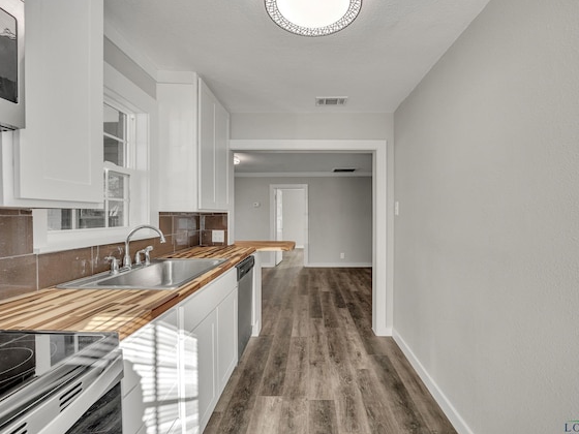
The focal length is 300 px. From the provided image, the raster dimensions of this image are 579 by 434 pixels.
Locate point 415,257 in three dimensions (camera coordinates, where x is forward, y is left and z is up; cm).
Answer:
(247, -105, -34)

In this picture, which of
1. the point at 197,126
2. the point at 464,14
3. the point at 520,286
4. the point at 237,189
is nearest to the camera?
the point at 520,286

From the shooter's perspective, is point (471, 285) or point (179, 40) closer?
point (471, 285)

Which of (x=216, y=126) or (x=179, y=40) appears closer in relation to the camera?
(x=179, y=40)

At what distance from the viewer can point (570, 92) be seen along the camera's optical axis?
0.96 m

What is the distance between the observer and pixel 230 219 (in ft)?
10.4

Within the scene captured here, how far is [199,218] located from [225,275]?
128 centimetres

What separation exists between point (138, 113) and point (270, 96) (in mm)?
1100

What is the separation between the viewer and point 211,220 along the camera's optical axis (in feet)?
10.4

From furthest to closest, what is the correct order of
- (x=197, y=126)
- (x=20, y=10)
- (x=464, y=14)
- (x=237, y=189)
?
(x=237, y=189) > (x=197, y=126) > (x=464, y=14) > (x=20, y=10)

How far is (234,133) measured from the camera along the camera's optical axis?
317cm

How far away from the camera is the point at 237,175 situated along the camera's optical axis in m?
7.40

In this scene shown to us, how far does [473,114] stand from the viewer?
5.19 feet

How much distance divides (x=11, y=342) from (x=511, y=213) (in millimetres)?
1787

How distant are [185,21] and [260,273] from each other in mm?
2329

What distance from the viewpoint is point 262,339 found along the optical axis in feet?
9.93

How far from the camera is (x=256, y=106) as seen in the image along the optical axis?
2.99 m

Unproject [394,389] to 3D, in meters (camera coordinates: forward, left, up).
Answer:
(2.15, -0.76, -1.24)

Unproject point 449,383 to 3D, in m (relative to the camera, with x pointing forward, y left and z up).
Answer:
(1.83, -1.00, -1.04)

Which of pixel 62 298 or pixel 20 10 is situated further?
pixel 62 298

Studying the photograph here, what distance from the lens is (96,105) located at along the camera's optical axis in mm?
1300

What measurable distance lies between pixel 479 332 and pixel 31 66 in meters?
2.16

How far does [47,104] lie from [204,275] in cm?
99
